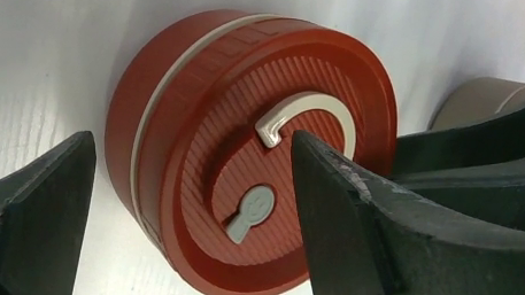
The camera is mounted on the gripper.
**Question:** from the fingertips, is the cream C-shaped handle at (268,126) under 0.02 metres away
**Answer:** No.

